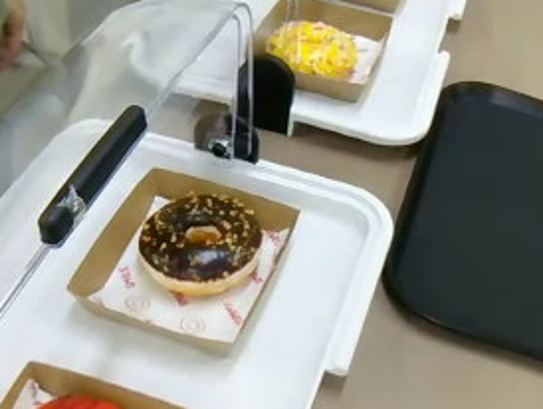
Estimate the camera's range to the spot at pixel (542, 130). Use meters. 0.733 m.
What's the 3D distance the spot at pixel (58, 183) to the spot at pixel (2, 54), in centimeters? 56.0 cm.
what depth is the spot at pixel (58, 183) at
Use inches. 14.6 in.
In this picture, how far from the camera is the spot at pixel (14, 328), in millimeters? 501 mm.
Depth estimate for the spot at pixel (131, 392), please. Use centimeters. 43.9 cm.
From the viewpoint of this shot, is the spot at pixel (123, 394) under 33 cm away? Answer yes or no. No.
